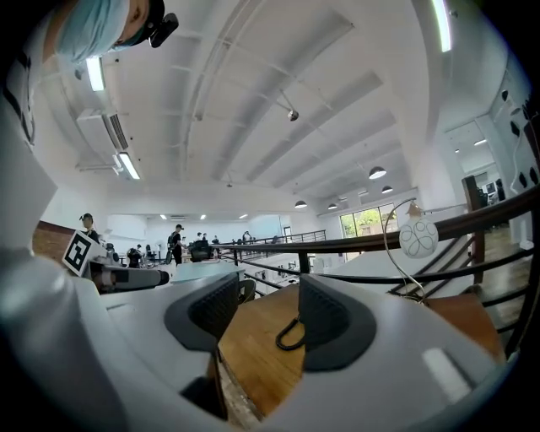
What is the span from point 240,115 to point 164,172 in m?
3.442

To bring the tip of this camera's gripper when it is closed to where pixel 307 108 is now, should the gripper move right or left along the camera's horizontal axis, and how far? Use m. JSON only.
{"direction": "right", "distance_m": 0.984}

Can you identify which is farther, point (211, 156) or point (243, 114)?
point (211, 156)

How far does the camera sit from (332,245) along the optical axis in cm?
72.4

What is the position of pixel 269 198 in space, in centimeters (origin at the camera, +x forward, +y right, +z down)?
(599.4, 8.3, -70.0)

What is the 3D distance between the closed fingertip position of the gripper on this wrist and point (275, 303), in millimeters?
696

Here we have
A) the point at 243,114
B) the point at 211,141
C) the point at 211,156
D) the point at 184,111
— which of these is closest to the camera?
the point at 184,111

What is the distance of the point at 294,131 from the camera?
3.319 meters

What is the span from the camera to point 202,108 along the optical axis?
192.3cm

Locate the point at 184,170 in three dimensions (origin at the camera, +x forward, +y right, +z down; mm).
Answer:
(3893, -2922, -1495)

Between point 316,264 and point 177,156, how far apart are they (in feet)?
27.729

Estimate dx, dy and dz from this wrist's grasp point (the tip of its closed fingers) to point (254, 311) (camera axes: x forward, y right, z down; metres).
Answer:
(0.453, -0.062, 0.452)

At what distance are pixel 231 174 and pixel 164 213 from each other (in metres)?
3.053

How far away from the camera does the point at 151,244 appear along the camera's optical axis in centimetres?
540.5

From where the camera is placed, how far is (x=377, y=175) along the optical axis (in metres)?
3.042

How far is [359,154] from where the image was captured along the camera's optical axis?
3.979 m

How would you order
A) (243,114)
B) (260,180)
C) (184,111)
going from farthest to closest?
(260,180) > (243,114) > (184,111)

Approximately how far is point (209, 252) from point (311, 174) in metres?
4.982

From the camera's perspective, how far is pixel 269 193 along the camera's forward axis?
19.797ft

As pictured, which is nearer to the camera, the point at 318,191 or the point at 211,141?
the point at 211,141

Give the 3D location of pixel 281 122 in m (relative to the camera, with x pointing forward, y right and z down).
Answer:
(2.955, 0.360, -2.403)

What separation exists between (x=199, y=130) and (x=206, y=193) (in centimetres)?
268.0

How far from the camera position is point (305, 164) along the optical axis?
493.2 centimetres

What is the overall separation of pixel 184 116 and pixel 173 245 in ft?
12.262

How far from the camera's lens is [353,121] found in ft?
9.151

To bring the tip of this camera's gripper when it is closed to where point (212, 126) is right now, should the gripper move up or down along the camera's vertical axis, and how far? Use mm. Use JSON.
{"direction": "up", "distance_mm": 2188}

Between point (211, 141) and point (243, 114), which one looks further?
point (211, 141)
